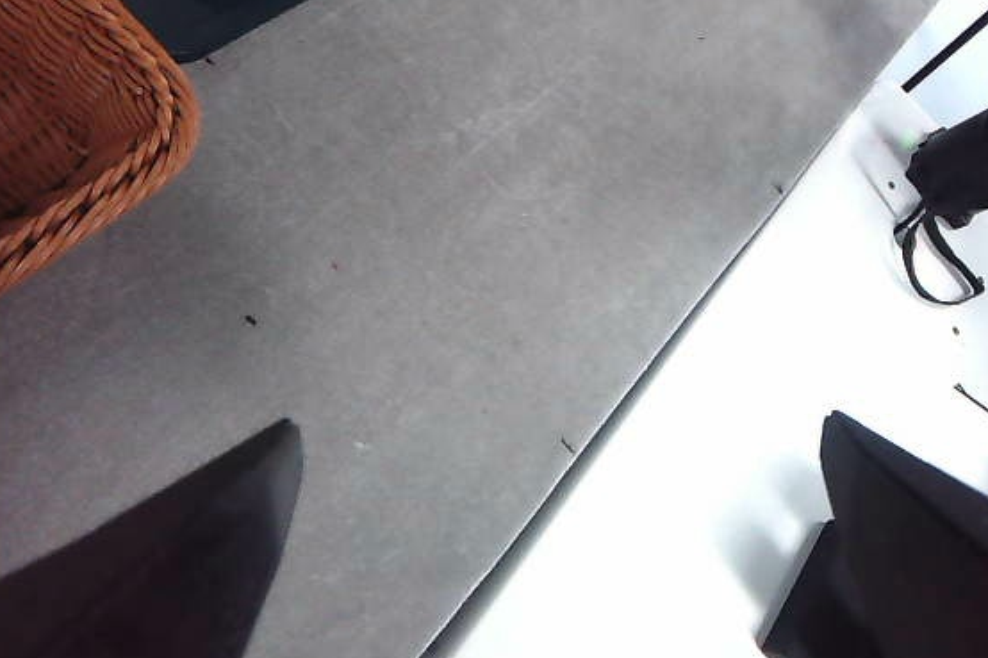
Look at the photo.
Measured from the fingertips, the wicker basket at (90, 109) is 28.4 centimeters away.
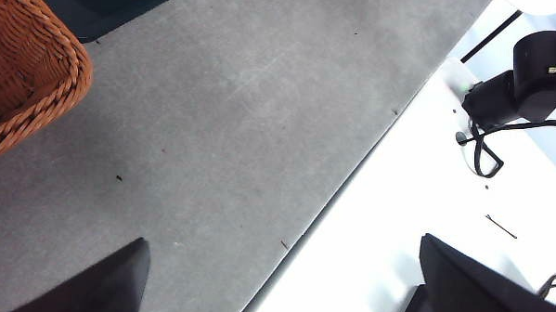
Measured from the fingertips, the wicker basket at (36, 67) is 28.4 centimeters away.
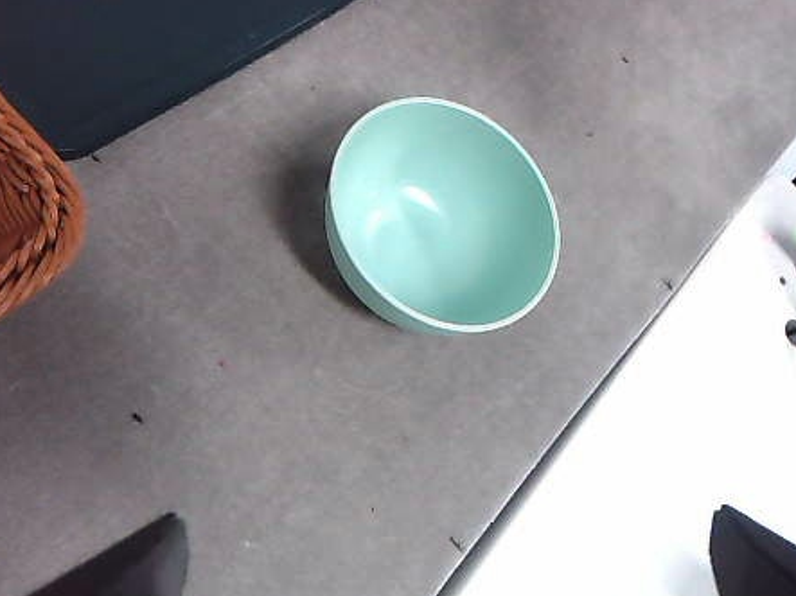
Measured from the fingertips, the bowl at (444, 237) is 33.2 centimeters away.
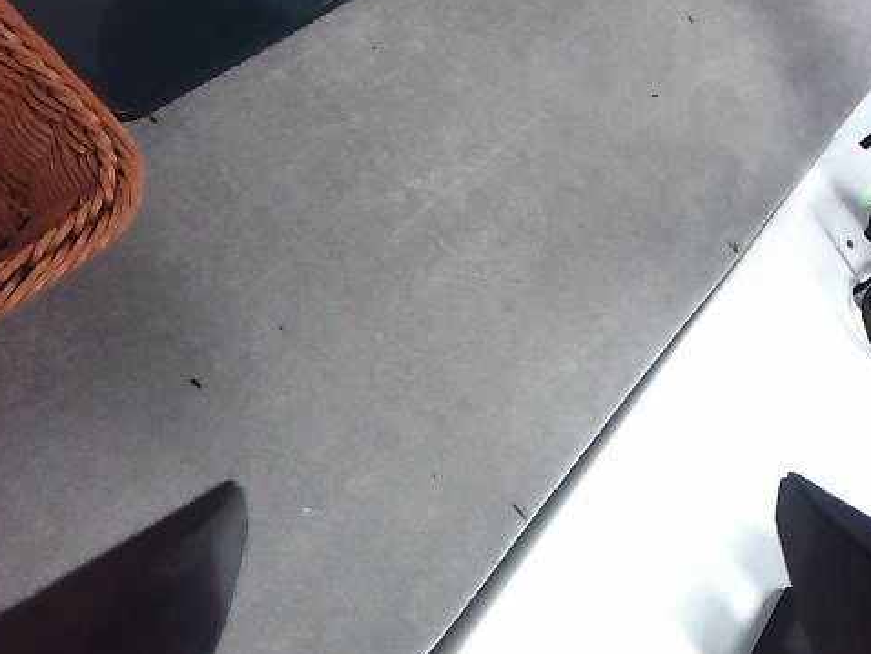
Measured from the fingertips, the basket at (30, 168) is 28.5 centimeters away.
